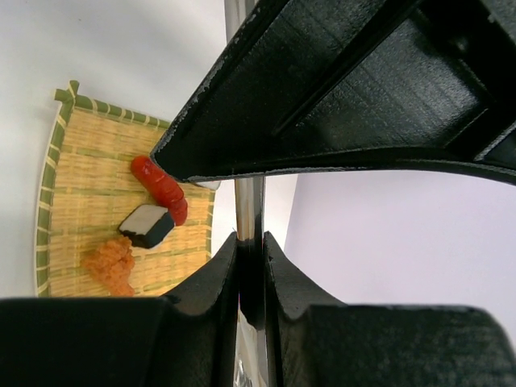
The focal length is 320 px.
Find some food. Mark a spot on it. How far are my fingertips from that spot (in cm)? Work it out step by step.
Where the fingertips would meet: pixel (250, 239), depth ≈ 14.9 cm
Food: pixel (110, 265), depth ≈ 26.3 cm
Ahead = object depth − fingertip depth = 26.3 − 14.9 = 11.4 cm
Right of the fingertips ≈ -12.0 cm
Down from the fingertips ≈ 3.8 cm
Total distance = √(ahead² + right² + down²) = √(11.4² + (-12.0)² + 3.8²) = 17.0 cm
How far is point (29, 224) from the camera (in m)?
0.243
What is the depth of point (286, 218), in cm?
63.7
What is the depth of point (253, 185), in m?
0.108
